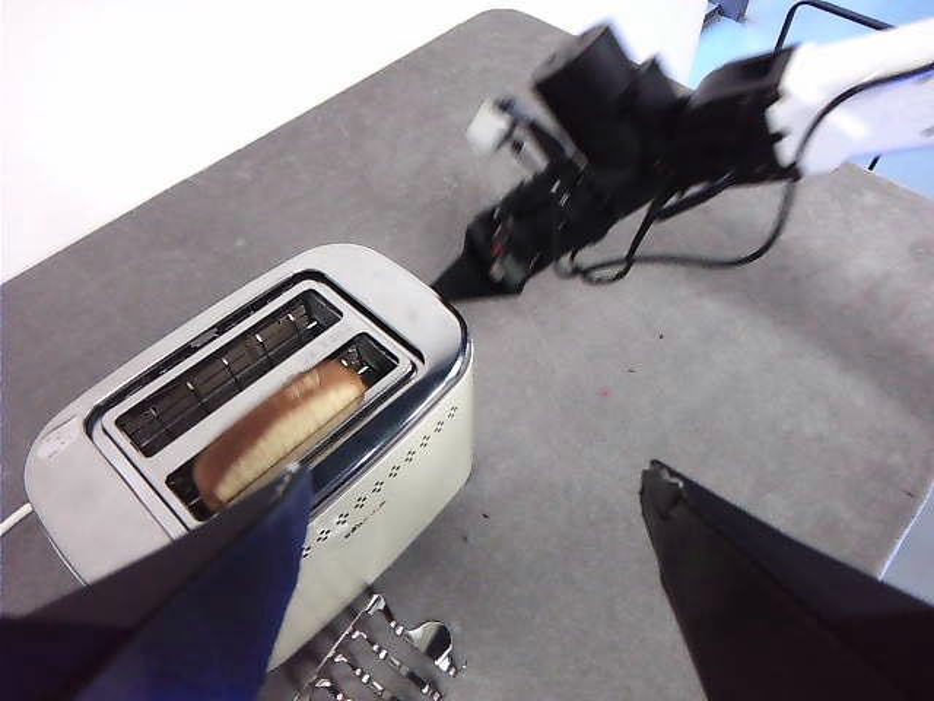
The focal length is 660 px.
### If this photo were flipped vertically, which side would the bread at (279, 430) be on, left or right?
Left

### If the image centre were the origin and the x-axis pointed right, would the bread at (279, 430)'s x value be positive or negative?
Negative

